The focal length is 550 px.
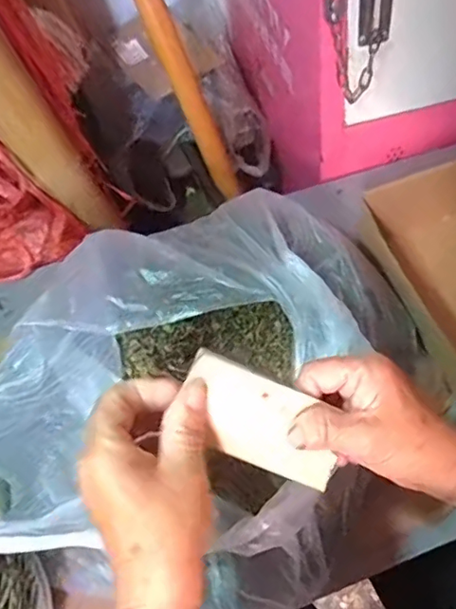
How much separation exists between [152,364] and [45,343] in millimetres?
83

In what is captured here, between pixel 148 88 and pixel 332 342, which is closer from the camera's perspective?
pixel 332 342

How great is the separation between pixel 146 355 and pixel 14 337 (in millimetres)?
99

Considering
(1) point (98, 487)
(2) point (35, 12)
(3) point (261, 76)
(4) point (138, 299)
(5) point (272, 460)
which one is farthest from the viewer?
(3) point (261, 76)

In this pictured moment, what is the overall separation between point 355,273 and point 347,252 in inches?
0.86

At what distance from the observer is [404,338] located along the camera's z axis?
0.517m

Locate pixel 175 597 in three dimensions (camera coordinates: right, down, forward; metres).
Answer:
(-0.025, 0.140, 0.260)

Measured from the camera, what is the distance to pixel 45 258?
69.7 centimetres

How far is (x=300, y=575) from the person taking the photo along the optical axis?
38.6 cm

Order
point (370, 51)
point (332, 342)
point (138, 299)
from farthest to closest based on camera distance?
1. point (370, 51)
2. point (138, 299)
3. point (332, 342)

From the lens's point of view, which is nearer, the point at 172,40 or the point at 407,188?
the point at 407,188

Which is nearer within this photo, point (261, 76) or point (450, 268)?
point (450, 268)

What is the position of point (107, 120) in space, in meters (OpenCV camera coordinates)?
(-0.217, -0.337, 1.088)

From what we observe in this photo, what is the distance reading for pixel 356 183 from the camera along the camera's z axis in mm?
708

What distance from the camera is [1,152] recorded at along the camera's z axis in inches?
25.97

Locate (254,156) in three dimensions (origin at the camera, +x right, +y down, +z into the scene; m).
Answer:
(0.051, -0.260, 1.006)

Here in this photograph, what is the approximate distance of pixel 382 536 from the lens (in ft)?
1.468

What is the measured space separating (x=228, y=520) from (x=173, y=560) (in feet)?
0.444

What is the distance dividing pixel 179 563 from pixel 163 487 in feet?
0.124

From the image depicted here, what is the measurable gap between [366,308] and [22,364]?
0.288 meters

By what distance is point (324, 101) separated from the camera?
0.666 m

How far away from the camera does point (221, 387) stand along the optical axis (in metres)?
0.318

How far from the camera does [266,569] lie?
393 mm
